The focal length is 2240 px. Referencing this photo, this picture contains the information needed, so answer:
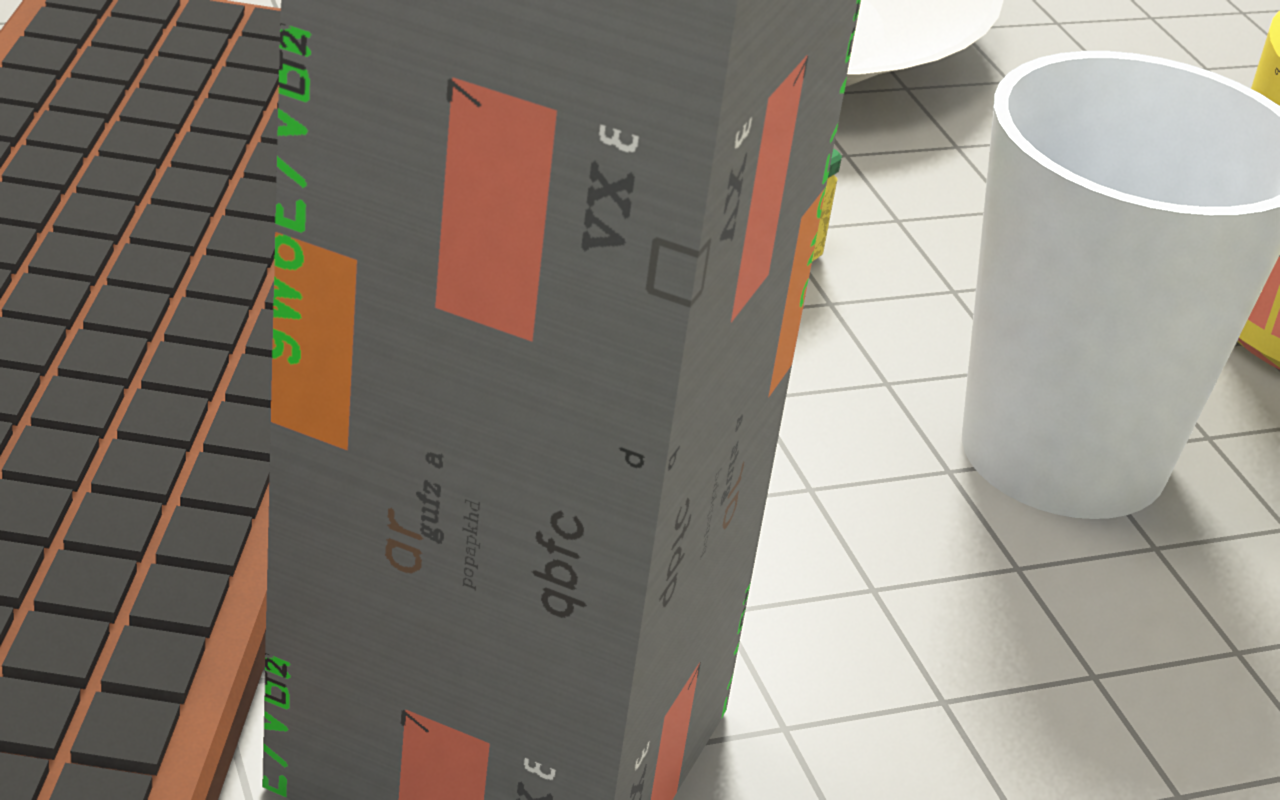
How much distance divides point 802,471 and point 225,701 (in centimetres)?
16.2

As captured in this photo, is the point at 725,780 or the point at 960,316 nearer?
the point at 725,780

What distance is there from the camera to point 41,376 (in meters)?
0.503

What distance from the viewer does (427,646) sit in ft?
1.279

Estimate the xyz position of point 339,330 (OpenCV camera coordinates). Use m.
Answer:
(-0.048, -0.011, 0.361)

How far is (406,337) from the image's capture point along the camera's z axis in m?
0.356

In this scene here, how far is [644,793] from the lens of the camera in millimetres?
412

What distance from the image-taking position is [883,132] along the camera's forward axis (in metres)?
0.672

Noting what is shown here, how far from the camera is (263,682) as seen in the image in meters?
0.453

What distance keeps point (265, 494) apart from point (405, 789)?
0.302 ft

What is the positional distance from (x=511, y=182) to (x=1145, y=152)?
0.807 feet

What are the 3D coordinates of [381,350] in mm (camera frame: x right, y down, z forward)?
(-41, -8, 359)

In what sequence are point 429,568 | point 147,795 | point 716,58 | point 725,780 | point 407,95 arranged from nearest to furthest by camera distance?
point 716,58, point 407,95, point 429,568, point 147,795, point 725,780

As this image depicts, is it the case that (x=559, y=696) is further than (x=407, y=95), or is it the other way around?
(x=559, y=696)

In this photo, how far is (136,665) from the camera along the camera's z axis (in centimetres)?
42.8

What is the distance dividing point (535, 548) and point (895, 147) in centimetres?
32.7

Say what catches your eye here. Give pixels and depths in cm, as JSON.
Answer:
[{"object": "cup", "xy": [1113, 272], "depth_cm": 48.0}]

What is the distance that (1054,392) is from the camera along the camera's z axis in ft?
1.661
